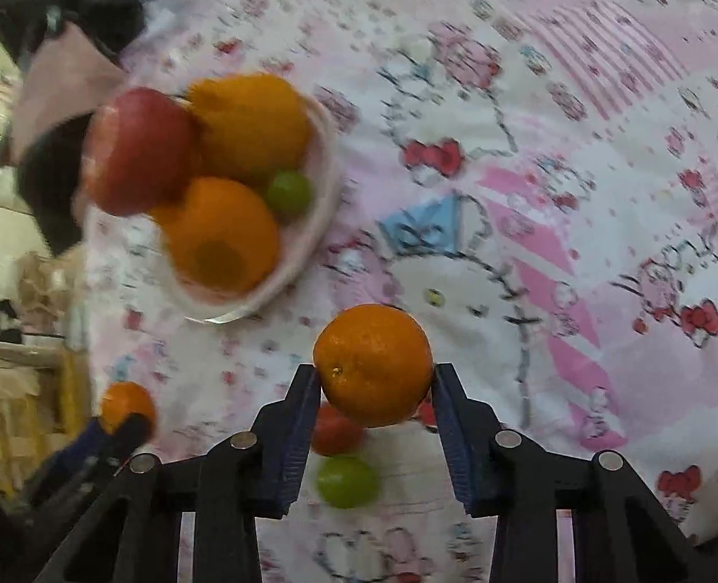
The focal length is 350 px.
### How far does the green fruit seen at (345, 480) lie from the point of view of this shot? (in meters) Round it.
0.17 m

### Depth to the spot seen at (336, 433), please. (in meters) Round it.
0.18 m

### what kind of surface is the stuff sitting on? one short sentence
It's on a white and pink cloth or cover printed with cartoon characters.

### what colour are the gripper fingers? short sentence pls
The gripper fingers are black.

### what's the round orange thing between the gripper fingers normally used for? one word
Eating

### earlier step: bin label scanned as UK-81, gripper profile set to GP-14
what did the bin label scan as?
UK-81

